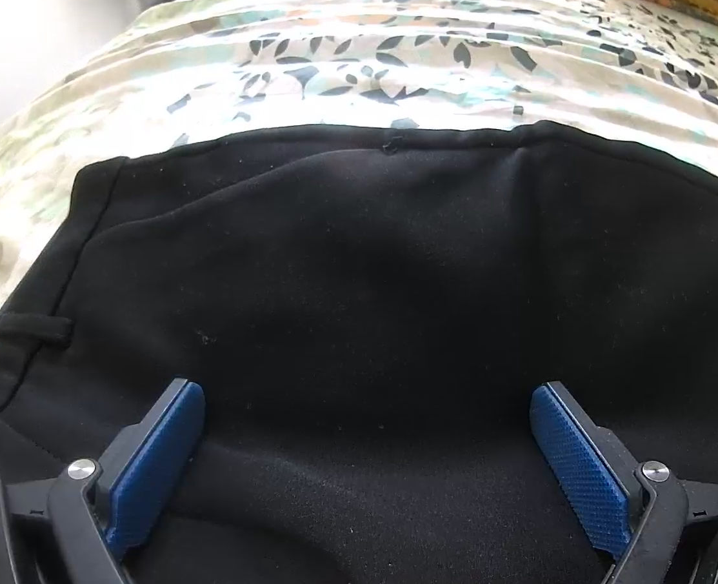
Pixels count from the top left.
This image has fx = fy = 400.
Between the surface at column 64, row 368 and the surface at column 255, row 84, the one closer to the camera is the surface at column 64, row 368.
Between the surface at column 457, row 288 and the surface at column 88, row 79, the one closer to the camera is the surface at column 457, row 288.
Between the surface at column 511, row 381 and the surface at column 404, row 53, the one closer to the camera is the surface at column 511, row 381.
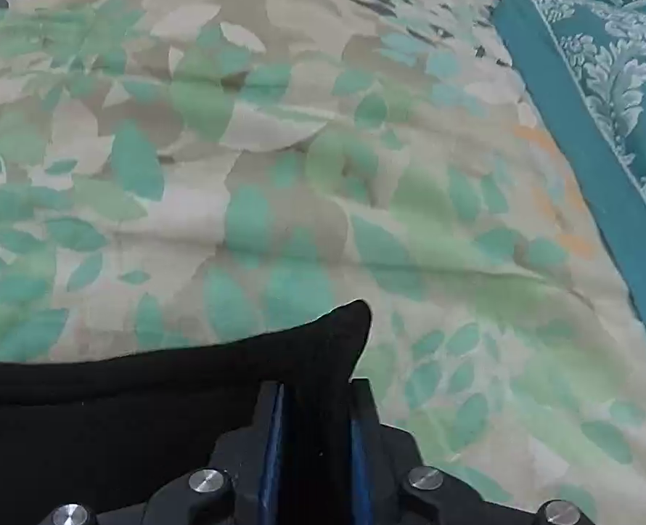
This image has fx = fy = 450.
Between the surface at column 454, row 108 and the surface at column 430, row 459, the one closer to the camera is the surface at column 430, row 459.
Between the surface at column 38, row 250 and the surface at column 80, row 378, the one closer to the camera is the surface at column 80, row 378.
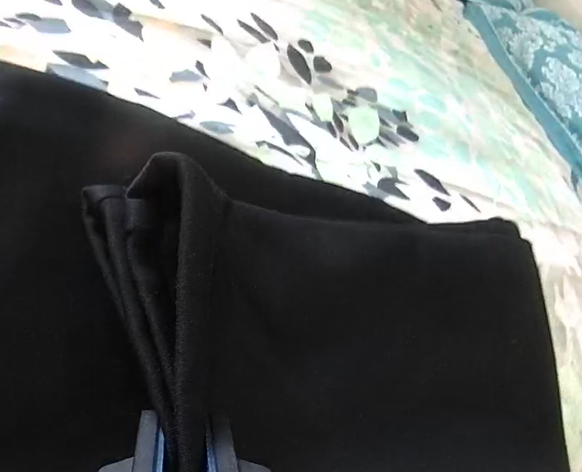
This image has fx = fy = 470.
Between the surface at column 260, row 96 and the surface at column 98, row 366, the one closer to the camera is the surface at column 98, row 366.
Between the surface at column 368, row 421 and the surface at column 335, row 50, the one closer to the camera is the surface at column 368, row 421.
